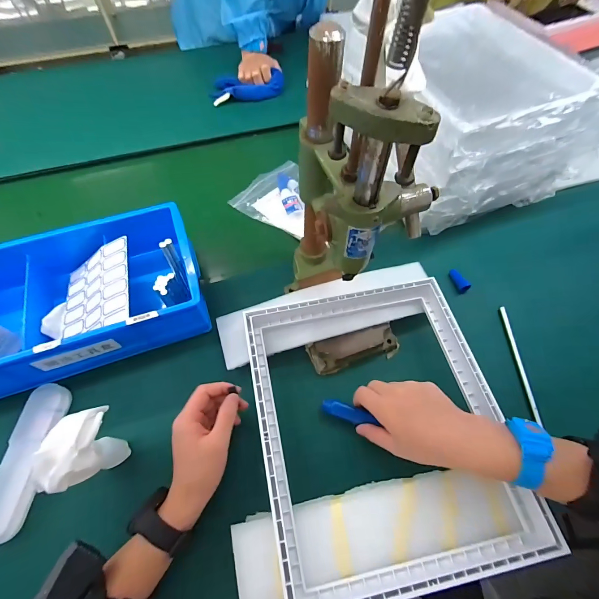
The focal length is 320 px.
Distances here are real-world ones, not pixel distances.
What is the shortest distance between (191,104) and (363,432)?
0.821m

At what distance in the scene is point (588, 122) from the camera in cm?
47.9

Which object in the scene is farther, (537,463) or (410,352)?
(410,352)

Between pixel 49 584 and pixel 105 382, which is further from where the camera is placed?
pixel 105 382

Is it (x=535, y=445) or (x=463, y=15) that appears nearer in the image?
(x=535, y=445)

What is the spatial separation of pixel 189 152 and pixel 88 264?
14.02 inches

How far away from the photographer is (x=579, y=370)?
20.00 inches

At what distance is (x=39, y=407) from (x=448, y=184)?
2.091 feet

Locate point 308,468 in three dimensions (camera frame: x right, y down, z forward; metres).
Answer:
(0.011, 0.205, 0.377)

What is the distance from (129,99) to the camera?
82.9cm

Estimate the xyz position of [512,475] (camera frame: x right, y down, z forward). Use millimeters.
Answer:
(197, 163, 287)

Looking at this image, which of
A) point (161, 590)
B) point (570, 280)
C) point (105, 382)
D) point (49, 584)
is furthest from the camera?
point (570, 280)

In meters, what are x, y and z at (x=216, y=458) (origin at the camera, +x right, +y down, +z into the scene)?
(-0.091, 0.175, 0.341)

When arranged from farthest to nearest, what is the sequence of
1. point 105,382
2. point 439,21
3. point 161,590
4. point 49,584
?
1. point 439,21
2. point 105,382
3. point 161,590
4. point 49,584

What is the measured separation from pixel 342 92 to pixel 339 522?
1.328ft

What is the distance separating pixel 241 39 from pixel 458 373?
2.945 feet

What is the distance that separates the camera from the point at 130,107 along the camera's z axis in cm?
80.4

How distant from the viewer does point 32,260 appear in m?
0.477

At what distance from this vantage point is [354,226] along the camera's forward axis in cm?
29.8

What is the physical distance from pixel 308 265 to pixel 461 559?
39.2cm

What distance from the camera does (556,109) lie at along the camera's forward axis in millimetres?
437

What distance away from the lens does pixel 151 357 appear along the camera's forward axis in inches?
19.81

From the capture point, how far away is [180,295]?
459mm
